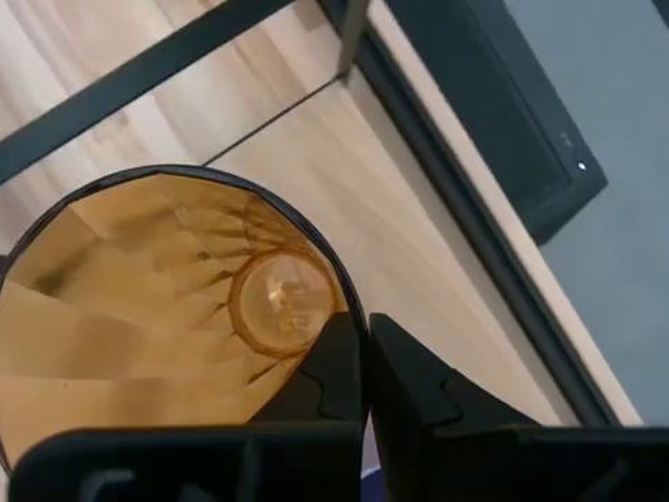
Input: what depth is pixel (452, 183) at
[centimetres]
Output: Around 30.1 centimetres.
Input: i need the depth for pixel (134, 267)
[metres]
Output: Somewhere near 0.131 metres.
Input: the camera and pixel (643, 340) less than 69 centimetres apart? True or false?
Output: False
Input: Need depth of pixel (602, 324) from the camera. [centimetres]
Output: About 126.3 centimetres.
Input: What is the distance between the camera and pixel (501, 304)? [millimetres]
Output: Its depth is about 317 millimetres.
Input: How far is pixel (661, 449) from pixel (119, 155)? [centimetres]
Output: It's about 34.4 centimetres.
